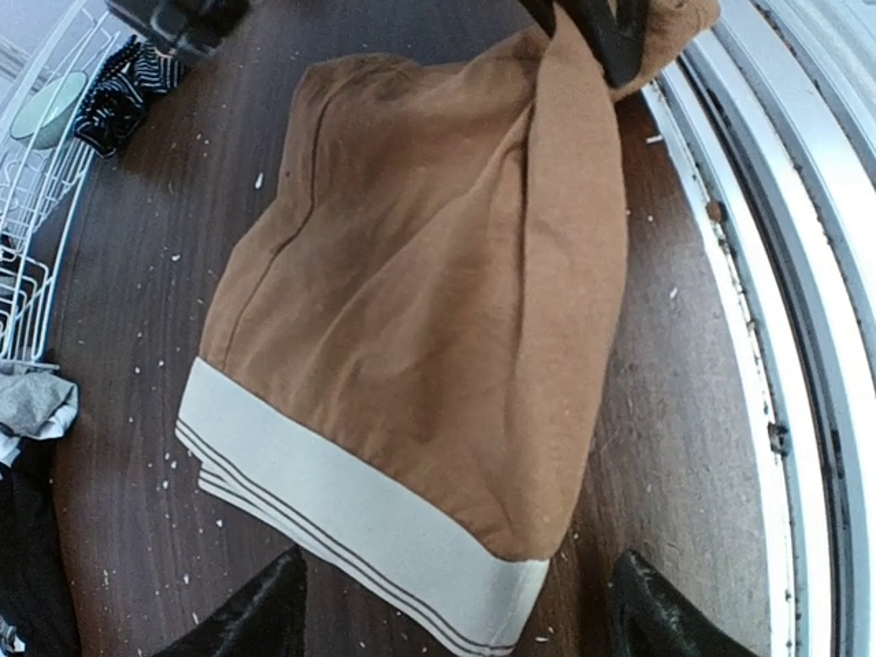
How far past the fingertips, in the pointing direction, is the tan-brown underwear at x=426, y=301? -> 70 mm.
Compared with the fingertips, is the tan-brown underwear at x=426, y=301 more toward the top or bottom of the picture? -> Top.
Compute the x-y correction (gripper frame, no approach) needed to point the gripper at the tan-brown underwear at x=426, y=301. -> Left 10 mm, then up 39 mm.
